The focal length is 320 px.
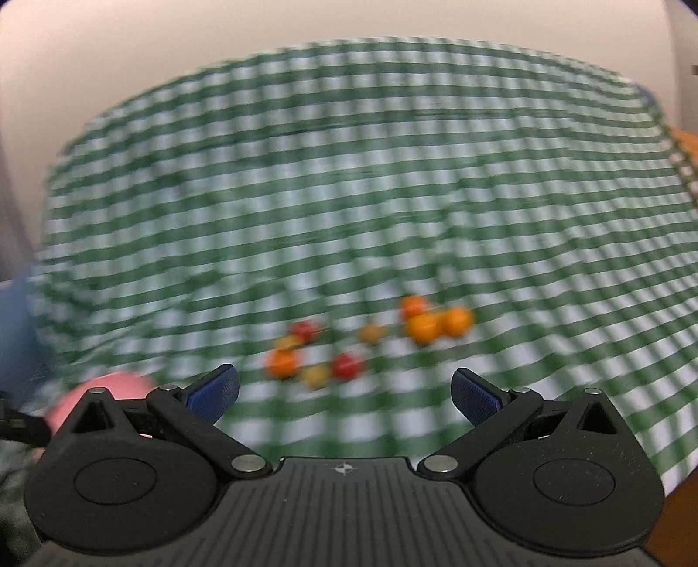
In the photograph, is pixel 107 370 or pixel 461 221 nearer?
pixel 107 370

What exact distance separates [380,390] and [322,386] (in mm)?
64

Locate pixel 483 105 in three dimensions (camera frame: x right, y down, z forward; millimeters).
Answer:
(301, -407, 583)

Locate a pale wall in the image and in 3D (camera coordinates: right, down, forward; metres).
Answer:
[349, 26], at (0.008, -0.633, 0.586)

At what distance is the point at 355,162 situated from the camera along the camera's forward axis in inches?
23.42

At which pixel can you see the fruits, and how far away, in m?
(371, 338), 0.399 m

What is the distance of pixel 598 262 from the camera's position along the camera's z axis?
0.439 metres

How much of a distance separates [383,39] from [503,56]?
30.1 cm

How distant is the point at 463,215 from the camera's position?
53.9 centimetres

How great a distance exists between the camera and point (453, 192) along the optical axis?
1.876 ft

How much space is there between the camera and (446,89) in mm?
577

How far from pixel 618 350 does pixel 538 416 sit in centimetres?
36.4

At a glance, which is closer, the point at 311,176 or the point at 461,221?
the point at 461,221

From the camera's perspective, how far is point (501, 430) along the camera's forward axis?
0.217 ft

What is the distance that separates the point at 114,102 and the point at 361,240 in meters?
0.766

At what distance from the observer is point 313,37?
0.592 m

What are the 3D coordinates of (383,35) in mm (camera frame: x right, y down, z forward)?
(90, -612, 598)

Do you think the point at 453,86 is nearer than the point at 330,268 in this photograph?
No

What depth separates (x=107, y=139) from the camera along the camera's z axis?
1.714ft
